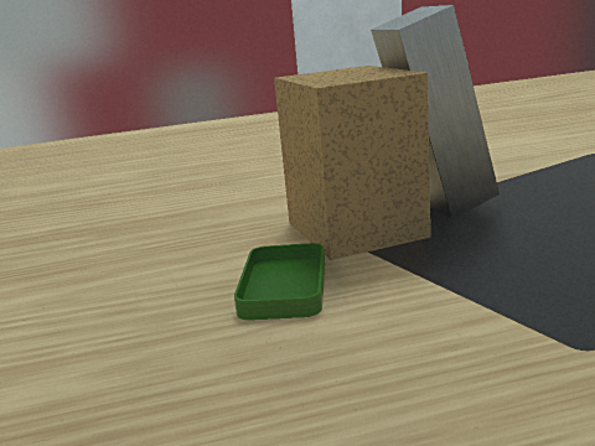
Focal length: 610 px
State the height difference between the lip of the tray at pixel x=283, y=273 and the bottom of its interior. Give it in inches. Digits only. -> 0.4
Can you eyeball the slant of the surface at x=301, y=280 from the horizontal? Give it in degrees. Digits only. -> 0
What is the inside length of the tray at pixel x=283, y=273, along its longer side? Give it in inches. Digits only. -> 3.2
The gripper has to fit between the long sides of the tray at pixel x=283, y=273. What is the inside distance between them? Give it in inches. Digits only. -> 1.9
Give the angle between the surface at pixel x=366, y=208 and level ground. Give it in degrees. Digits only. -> 90
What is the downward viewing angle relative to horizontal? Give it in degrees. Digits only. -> 19
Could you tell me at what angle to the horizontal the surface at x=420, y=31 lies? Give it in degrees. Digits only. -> 90
